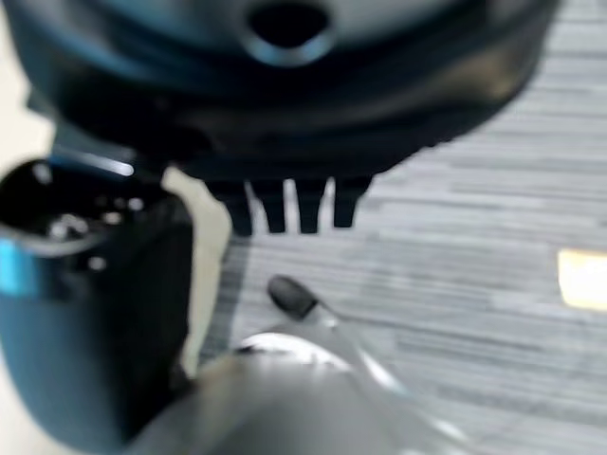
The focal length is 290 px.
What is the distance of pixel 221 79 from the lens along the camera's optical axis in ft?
0.148

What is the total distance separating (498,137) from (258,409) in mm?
779

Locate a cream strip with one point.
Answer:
[214,252]

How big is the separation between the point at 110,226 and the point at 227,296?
22.27 inches

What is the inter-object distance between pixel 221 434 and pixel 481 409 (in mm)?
583

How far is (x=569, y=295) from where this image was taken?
54.8 cm

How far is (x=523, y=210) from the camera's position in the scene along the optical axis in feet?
2.011

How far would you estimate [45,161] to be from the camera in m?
0.080

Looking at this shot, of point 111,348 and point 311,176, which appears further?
point 111,348

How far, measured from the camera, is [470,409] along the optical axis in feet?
1.731

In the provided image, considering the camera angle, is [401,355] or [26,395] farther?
[401,355]

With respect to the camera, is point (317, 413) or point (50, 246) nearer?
point (50, 246)

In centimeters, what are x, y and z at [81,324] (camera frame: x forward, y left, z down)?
(7.5, 5.8, 2.3)

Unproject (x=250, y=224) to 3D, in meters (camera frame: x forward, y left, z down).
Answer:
(0.130, 0.024, -0.006)

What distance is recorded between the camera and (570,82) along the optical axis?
669mm

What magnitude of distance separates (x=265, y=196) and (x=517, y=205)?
0.702 m

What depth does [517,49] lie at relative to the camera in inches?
1.92

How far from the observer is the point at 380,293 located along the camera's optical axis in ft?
2.044
